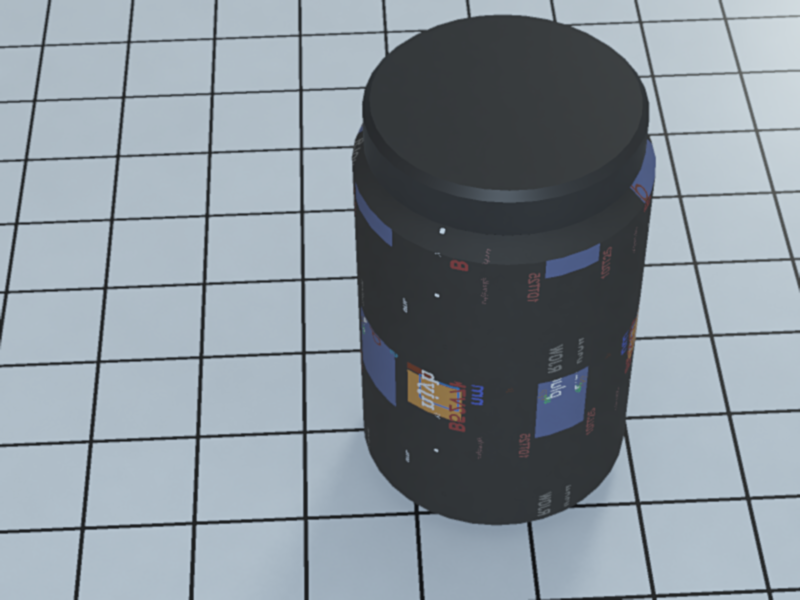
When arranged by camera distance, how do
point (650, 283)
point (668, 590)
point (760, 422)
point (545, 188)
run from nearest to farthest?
point (545, 188)
point (668, 590)
point (760, 422)
point (650, 283)

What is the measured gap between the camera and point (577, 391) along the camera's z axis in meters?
0.48

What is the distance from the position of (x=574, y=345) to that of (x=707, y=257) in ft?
0.48

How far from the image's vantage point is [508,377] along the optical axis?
18.45 inches

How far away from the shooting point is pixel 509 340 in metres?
0.46

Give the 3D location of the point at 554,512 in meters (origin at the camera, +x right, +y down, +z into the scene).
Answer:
(0.045, 0.062, 0.517)

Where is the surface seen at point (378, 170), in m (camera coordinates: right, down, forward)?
(-0.005, -0.032, 0.446)

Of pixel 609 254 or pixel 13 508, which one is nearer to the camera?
pixel 609 254

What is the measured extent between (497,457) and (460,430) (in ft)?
0.05

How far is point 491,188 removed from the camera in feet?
1.40

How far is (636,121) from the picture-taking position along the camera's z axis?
17.48 inches

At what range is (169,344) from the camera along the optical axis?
22.61 inches

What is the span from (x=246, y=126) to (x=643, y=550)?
227 millimetres

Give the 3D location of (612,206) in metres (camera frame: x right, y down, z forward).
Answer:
(0.053, -0.023, 0.446)

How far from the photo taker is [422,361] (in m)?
0.47

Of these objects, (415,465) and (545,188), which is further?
(415,465)

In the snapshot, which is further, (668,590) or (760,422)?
(760,422)

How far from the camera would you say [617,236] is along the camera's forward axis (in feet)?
1.47

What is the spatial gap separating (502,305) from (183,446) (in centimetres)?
14.0

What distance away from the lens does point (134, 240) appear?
23.93 inches

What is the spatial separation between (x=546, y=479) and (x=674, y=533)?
0.150ft

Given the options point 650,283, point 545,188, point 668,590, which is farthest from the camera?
point 650,283

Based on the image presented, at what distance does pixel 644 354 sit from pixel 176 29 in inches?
9.32
